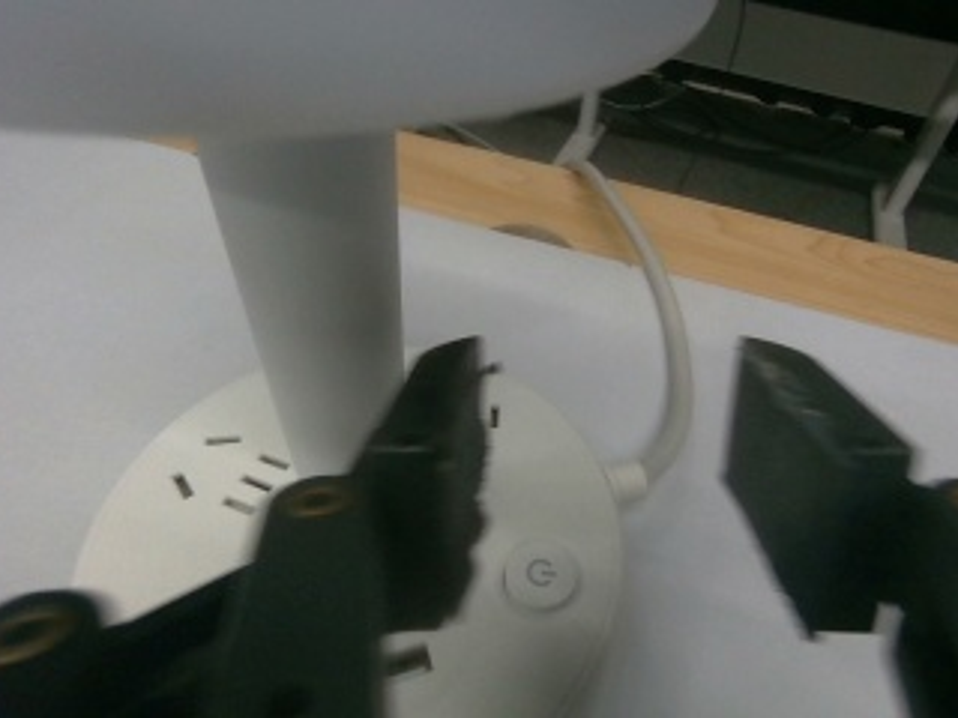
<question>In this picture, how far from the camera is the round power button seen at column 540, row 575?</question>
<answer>13.9cm.</answer>
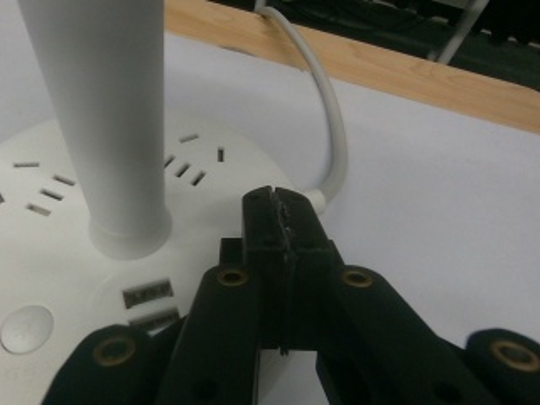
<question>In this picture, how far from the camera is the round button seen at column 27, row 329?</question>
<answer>9.1cm.</answer>
